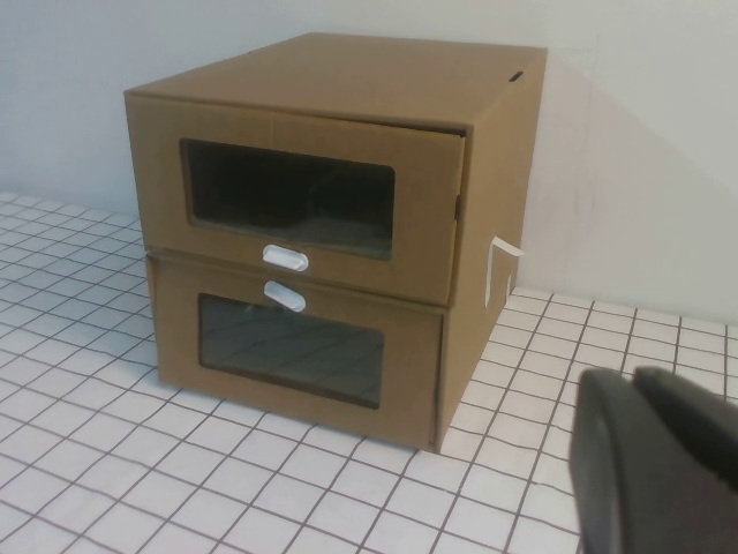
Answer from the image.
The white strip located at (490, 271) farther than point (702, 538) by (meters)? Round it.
0.59 metres more distance.
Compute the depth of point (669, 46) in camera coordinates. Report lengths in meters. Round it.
Around 0.69 metres.
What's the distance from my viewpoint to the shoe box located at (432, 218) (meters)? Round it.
About 0.49 metres from the camera.
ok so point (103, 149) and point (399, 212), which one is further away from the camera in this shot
Point (103, 149) is the more distant one.
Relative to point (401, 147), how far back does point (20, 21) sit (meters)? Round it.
My estimate is 0.52 metres.
